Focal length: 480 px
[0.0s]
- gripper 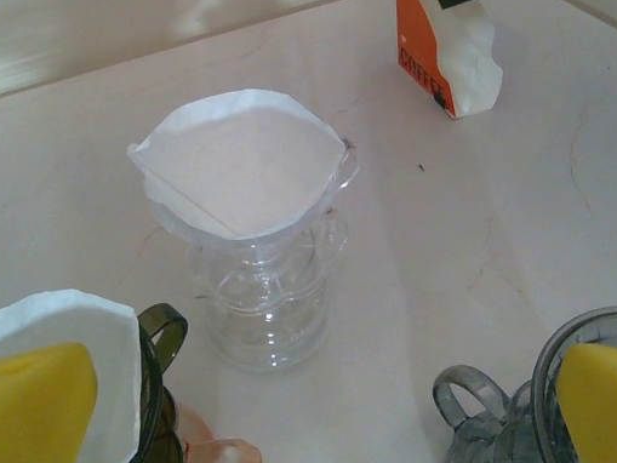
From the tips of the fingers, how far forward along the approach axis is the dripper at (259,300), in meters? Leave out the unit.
0.169
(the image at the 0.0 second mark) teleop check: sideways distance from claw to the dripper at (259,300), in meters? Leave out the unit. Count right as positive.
-0.041
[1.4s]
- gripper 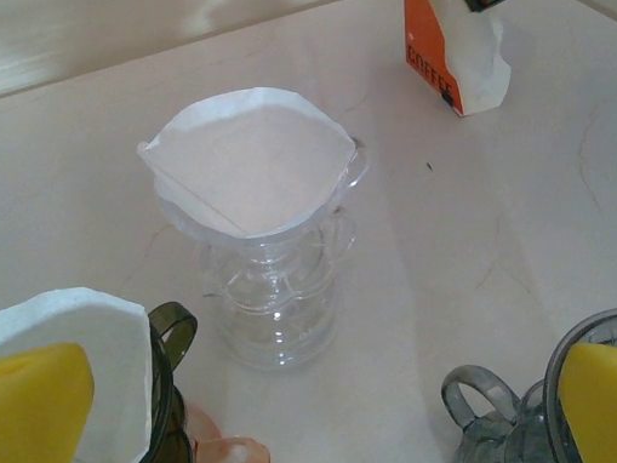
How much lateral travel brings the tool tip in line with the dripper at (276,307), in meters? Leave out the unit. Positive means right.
-0.031
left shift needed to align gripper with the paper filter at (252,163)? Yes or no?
yes
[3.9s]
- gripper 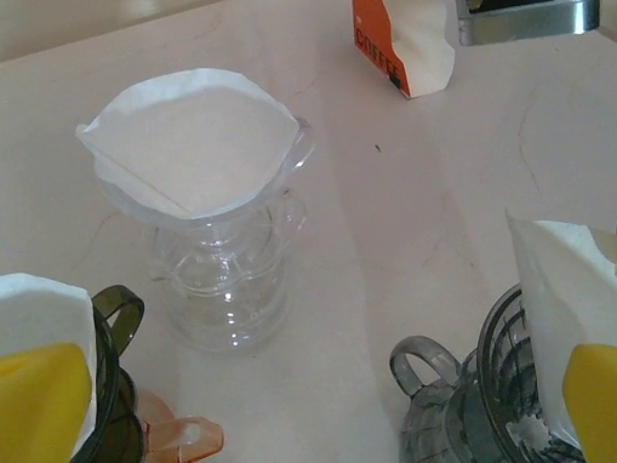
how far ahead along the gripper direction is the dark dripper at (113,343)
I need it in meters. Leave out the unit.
0.079
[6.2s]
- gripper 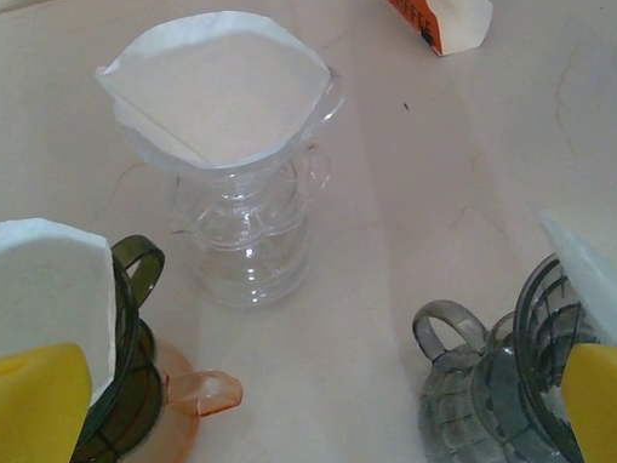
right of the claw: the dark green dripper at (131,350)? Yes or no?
no
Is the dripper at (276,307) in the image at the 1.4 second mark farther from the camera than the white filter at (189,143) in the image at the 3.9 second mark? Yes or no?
yes
